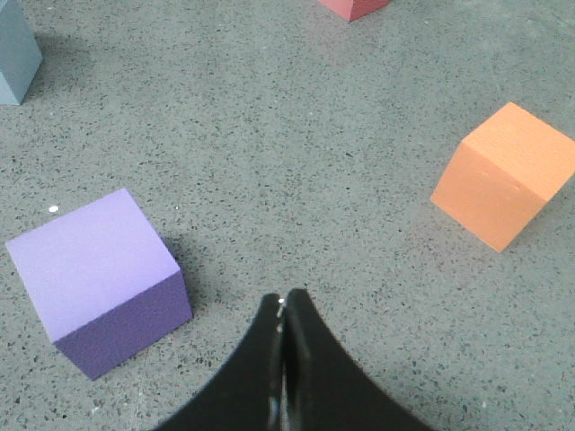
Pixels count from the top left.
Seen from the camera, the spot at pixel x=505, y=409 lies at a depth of 24 centimetres.
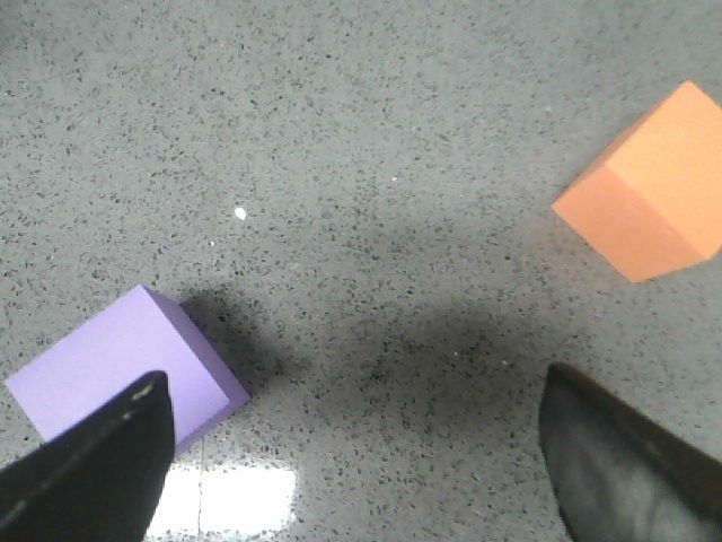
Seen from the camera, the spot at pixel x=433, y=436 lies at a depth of 27 centimetres.
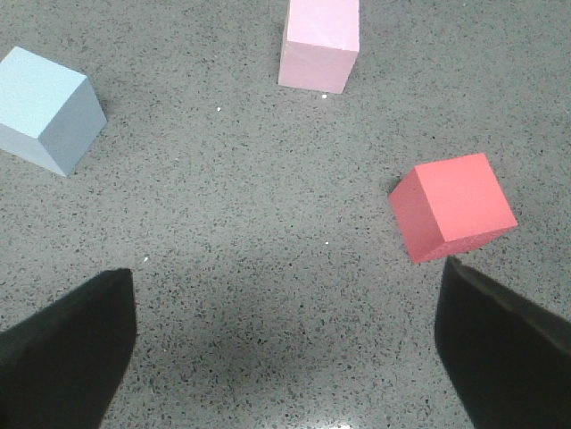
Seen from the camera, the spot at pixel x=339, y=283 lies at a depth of 35 centimetres.
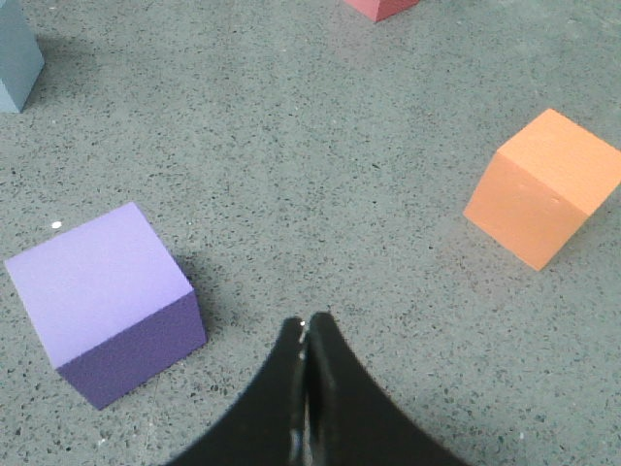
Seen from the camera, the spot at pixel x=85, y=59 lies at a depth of 39 centimetres.
